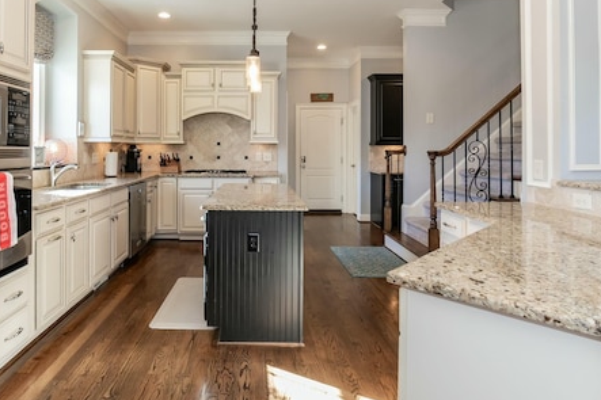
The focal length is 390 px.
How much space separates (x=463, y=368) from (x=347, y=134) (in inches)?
267

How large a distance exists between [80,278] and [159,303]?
632 millimetres

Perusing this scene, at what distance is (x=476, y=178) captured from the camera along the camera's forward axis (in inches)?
190

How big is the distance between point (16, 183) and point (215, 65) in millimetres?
3616

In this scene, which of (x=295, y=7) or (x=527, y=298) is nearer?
(x=527, y=298)

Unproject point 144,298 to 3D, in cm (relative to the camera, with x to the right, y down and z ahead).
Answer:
(-131, 82, 318)

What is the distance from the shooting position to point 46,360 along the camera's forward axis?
2.19m

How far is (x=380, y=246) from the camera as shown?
5.21m

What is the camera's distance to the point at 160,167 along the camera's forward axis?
18.0 ft

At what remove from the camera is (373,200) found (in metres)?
6.75

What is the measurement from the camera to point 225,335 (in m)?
2.50

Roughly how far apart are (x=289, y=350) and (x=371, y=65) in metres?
5.40

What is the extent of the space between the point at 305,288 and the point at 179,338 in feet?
4.37

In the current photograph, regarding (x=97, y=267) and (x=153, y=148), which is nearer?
(x=97, y=267)

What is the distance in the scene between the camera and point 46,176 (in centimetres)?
337

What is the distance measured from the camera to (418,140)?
5.05 metres

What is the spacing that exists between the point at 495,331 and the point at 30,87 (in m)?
2.64

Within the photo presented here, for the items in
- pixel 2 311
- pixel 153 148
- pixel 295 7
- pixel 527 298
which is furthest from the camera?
pixel 153 148

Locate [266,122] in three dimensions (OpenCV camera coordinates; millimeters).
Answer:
(-492, -1091, 5337)

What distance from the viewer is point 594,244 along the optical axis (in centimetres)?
135

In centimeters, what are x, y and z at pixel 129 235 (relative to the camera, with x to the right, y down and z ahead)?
(-183, 37, 401)

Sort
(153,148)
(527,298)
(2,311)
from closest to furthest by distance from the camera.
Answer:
(527,298) < (2,311) < (153,148)

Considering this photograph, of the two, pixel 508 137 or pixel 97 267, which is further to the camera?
pixel 508 137
